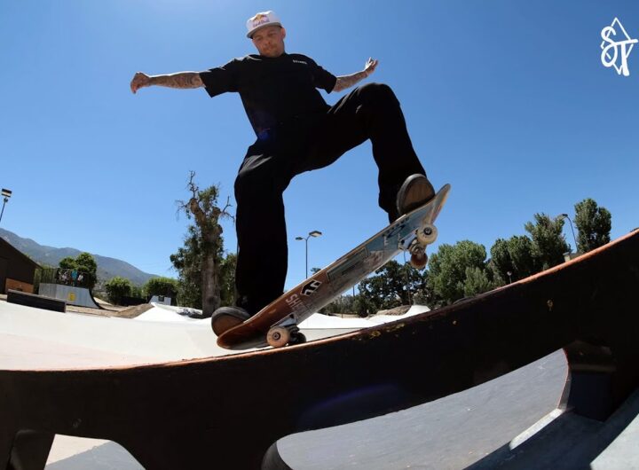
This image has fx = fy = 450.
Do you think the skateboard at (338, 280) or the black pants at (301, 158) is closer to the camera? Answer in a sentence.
That's the skateboard.
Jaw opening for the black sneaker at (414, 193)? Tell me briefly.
The black sneaker at (414, 193): about 0.09 m.
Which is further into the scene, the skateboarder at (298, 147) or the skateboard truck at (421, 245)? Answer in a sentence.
That would be the skateboarder.
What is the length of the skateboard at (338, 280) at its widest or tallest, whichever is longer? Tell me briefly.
around 0.85 m
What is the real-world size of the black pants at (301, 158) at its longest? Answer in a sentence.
It's about 0.87 m long.
